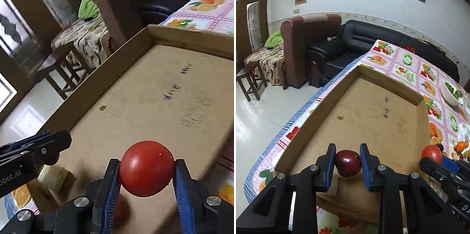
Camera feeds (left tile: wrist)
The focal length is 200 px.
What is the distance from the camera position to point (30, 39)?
8.774 ft

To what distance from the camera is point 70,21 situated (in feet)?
9.81

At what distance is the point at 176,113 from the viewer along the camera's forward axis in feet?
0.71

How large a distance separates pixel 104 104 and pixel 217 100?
0.16 metres

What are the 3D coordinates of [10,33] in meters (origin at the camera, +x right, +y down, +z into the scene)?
(-1.641, -1.217, 2.425)

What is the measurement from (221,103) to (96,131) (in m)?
0.16

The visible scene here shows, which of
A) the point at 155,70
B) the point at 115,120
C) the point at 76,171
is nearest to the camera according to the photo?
the point at 76,171

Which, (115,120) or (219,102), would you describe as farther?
(115,120)

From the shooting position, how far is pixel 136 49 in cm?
32.0

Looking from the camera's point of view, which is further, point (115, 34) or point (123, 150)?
point (115, 34)

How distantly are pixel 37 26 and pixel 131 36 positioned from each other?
206.3cm

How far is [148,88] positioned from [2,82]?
9.892ft

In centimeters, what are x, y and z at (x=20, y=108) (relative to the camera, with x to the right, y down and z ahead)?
(-147.8, -12.1, 273.6)

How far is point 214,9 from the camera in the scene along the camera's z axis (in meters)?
0.33

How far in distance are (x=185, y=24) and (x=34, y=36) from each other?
116.85 inches

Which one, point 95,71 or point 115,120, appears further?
point 95,71

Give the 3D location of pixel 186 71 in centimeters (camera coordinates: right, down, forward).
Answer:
(9.5, -6.3, 25.2)

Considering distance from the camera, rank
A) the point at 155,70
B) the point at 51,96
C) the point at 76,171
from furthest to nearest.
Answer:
the point at 51,96, the point at 155,70, the point at 76,171

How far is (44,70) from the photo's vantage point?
1672 mm

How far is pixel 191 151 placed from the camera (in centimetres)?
18.1

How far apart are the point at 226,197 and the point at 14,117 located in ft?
9.93

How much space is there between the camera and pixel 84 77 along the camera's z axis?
193.2 centimetres

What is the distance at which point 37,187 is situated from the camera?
21.9cm
